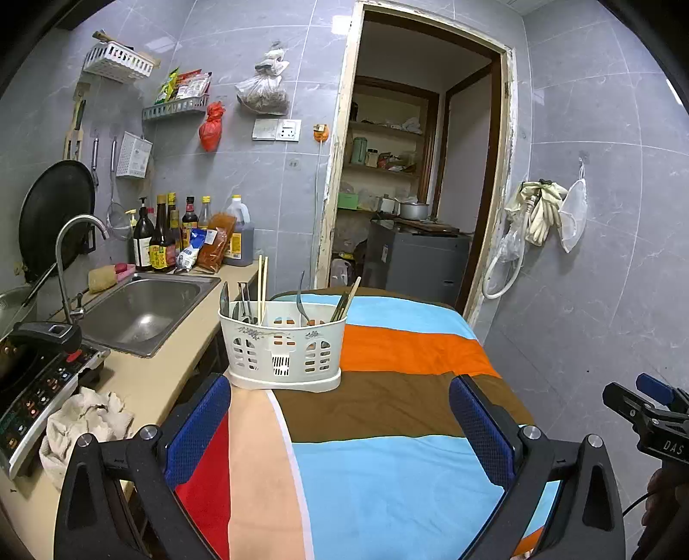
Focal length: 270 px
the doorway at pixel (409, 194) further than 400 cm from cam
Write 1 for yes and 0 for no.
0
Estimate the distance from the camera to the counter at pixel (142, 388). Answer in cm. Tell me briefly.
Somewhere near 32.3 cm.
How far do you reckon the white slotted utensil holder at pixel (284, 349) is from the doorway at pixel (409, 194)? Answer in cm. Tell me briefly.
Looks like 214.9 cm.
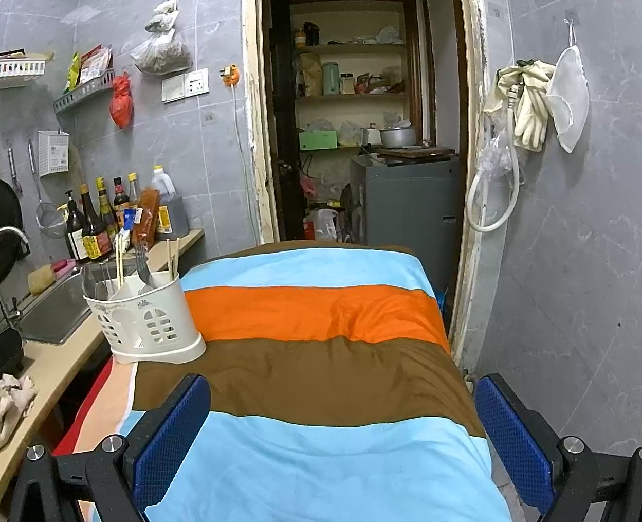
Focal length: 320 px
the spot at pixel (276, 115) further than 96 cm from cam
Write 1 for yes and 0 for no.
1
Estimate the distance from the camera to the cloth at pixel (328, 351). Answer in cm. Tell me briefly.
Somewhere near 43.2 cm.
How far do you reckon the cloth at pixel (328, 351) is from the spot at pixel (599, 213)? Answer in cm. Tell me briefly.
Looks like 64.8 cm.
